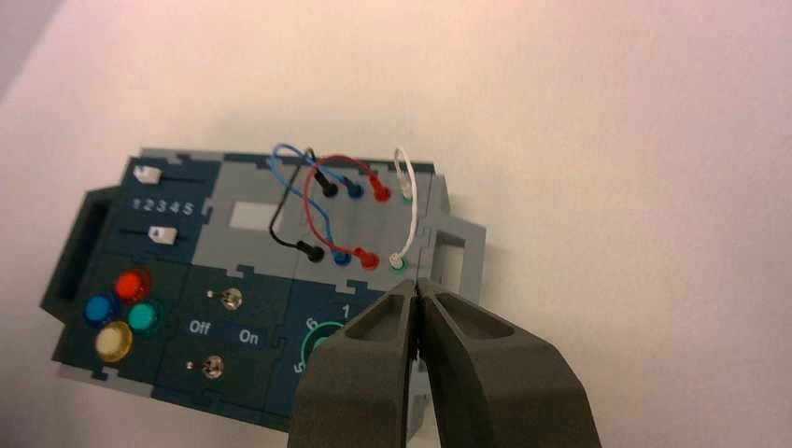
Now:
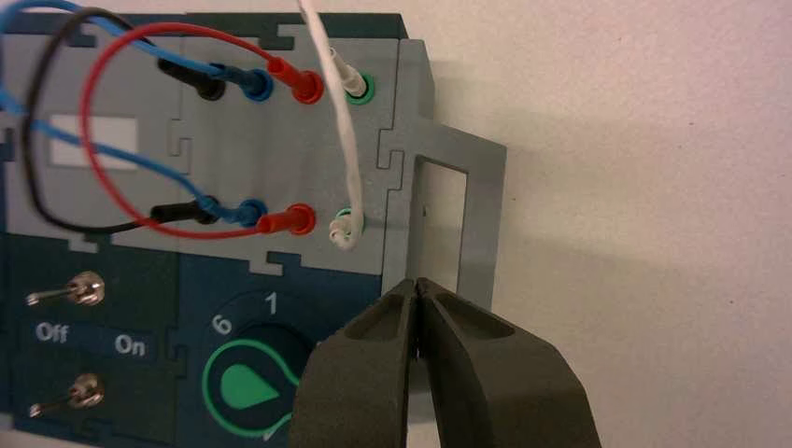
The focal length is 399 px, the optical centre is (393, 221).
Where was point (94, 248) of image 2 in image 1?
[242, 275]
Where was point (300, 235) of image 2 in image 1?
[368, 270]
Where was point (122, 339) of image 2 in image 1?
[245, 332]
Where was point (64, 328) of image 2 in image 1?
[208, 324]
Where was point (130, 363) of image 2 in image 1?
[245, 349]
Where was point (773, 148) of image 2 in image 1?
[658, 254]
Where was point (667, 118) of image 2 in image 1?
[592, 233]
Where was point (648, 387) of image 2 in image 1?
[601, 422]
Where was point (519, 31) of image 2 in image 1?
[500, 181]
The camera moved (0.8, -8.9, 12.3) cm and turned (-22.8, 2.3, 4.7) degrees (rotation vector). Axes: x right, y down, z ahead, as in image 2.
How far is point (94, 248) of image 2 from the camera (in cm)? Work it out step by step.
In image 1: (242, 275)
Lens distortion: small
Without the rotation = (242, 275) rotated by (22.8, -2.3, -4.7) degrees = (218, 127)
Parallax in x = 218 − 94 = 124 px
Pixels from centre = 218 − 393 = -175 px
Depth = (focal length × move right − pixels from centre × move ahead) ÷ parallax = (399 × 0.8 − (-175) × 12.3) ÷ 124 = (319.2 − (-2152.5)) ÷ 124 = 2471.7 ÷ 124 = 19.9 cm
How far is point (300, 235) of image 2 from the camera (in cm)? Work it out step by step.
In image 1: (368, 270)
Lens distortion: small
Without the rotation = (368, 270) rotated by (22.8, -2.3, -4.7) degrees = (348, 111)
Parallax in y = 111 − 235 = -124 px
Pixels from centre = 111 − 221 = -110 px
Depth = (focal length × move down − pixels from centre × move ahead) ÷ parallax = (399 × (-8.9) − (-110) × 12.3) ÷ (-124) = (-3551.1 − (-1353)) ÷ (-124) = -2198.1 ÷ (-124) = 17.7 cm
